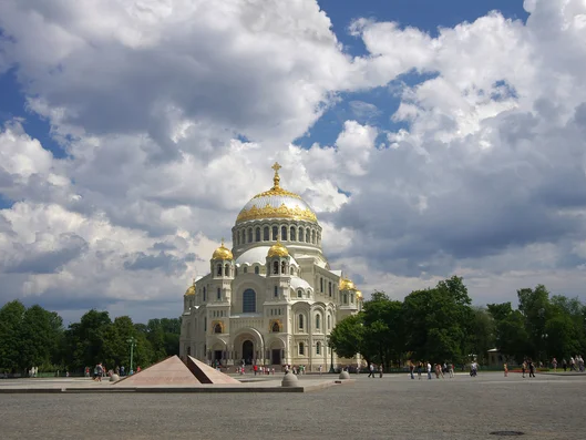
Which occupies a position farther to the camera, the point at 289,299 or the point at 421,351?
the point at 289,299

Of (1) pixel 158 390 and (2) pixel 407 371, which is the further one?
(2) pixel 407 371

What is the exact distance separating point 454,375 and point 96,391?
91.8 feet

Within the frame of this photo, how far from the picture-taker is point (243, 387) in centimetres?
2658

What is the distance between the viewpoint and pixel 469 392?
22.5m

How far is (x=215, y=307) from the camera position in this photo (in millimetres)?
71625

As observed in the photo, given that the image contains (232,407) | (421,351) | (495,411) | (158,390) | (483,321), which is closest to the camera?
(495,411)

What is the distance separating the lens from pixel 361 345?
59.5m

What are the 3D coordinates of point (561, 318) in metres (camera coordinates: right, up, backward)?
(24.08, -8.87, -56.65)

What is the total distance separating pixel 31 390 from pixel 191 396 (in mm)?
8989

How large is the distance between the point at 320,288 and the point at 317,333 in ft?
30.0

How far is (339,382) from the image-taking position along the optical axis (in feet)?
115

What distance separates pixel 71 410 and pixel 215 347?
53955 millimetres

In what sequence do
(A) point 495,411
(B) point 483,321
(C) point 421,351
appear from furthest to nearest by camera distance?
(B) point 483,321
(C) point 421,351
(A) point 495,411

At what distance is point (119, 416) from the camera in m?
15.6

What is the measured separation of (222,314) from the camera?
235ft

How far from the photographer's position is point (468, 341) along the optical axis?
184 feet

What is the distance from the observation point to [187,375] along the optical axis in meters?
30.7

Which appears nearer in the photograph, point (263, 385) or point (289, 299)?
point (263, 385)

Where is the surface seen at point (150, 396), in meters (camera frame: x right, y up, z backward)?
(-5.33, -6.58, -23.84)

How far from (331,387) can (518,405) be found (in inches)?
579

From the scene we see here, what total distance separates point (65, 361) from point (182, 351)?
15719 millimetres

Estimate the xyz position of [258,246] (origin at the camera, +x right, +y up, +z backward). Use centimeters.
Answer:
(-425, -331, -7885)
